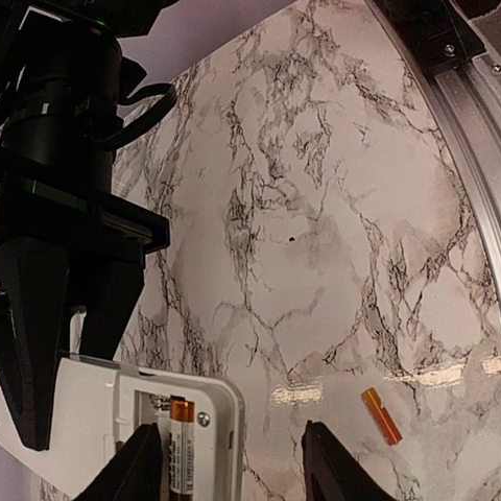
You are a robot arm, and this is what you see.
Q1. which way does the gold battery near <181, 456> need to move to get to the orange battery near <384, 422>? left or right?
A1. right

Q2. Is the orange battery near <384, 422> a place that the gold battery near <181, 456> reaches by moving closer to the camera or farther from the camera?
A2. farther

